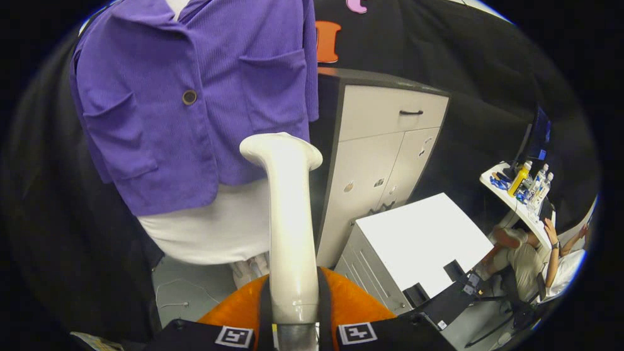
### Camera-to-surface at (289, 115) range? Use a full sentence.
Measured from the camera, the surface at (289, 115) is 335 mm away.

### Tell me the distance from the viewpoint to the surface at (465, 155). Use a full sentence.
In camera coordinates, the surface at (465, 155) has a depth of 1117 mm.

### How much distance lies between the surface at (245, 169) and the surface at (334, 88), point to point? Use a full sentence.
The straight-line distance between the surface at (245, 169) and the surface at (334, 88) is 253 mm.

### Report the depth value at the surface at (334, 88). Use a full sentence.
In this image, the depth of the surface at (334, 88) is roughly 384 mm.

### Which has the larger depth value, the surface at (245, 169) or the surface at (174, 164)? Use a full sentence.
As for the surface at (245, 169) and the surface at (174, 164), the farther away is the surface at (245, 169).

